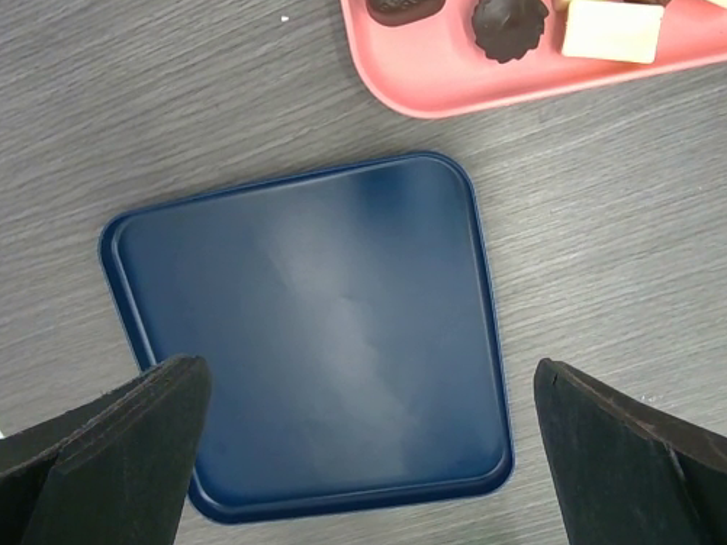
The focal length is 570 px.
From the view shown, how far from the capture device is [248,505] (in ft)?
1.086

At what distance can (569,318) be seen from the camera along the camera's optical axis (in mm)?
278

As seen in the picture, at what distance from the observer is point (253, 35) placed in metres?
0.257

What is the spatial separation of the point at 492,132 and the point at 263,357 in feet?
0.530

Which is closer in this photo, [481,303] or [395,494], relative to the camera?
[481,303]

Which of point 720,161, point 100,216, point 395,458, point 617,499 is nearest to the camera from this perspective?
point 617,499

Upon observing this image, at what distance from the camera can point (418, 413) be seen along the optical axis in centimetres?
30.2

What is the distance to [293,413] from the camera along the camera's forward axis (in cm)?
31.1

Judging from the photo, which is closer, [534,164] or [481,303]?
[534,164]

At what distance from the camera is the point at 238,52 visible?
0.260m

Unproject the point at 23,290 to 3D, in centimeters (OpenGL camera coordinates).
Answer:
(-18.0, -1.0, -30.6)

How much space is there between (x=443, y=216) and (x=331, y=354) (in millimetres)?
92

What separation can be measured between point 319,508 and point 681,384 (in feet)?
0.679

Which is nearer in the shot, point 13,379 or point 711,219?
point 711,219

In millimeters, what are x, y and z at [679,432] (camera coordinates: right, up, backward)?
(52, -26, -90)

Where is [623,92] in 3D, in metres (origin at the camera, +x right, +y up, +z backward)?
(0.113, 0.079, -0.247)

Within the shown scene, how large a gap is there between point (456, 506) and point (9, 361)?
0.865ft

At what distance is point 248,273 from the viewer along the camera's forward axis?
29.0 cm

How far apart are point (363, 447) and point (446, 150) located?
0.542 ft

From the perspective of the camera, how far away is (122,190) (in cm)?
28.4

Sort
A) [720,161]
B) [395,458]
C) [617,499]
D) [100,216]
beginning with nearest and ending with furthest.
[617,499] < [720,161] < [100,216] < [395,458]

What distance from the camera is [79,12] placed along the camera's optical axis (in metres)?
0.263

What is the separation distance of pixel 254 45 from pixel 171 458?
196 millimetres
